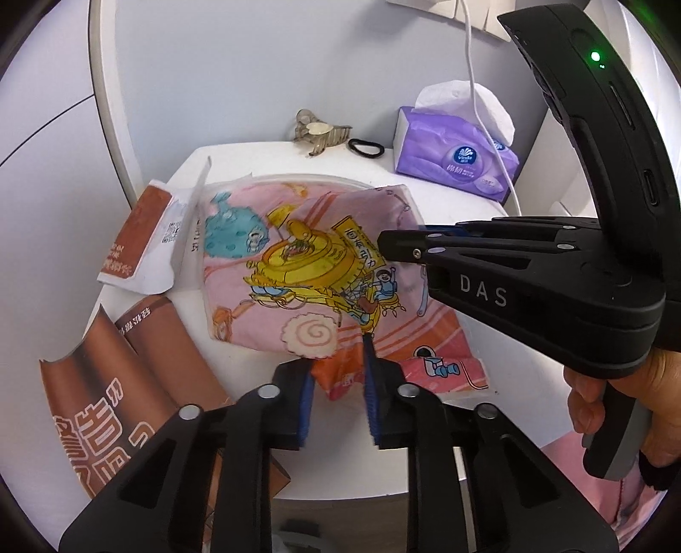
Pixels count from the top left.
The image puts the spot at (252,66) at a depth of 0.204 meters.
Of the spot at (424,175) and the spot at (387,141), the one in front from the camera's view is the spot at (424,175).
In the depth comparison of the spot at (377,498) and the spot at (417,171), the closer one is the spot at (377,498).
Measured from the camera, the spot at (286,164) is 0.239 meters away.
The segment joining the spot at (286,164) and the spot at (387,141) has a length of 0.134 meters.
